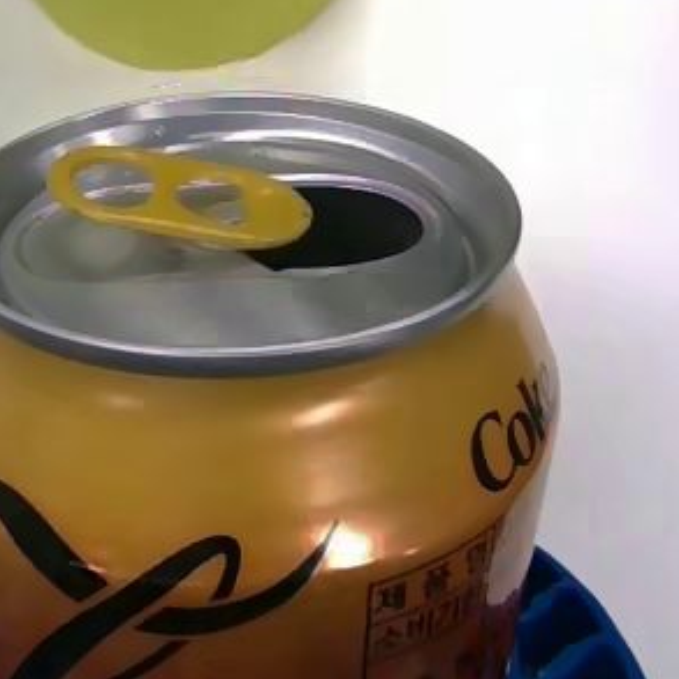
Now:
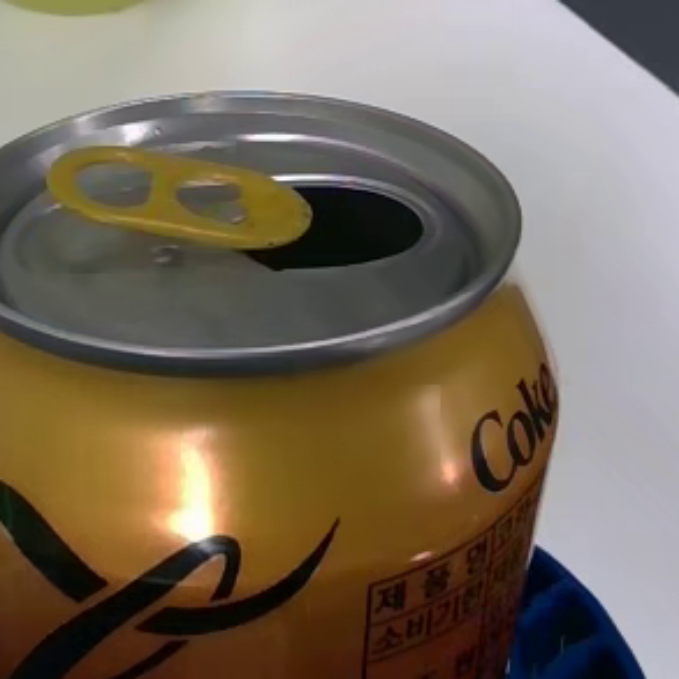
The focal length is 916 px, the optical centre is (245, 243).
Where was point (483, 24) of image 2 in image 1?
out of view
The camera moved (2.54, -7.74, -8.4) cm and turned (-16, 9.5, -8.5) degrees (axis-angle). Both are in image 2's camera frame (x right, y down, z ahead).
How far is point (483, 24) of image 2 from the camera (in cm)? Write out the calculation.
In image 1: out of view, so can't triangulate
Estimated depth ≈ 44.8 cm
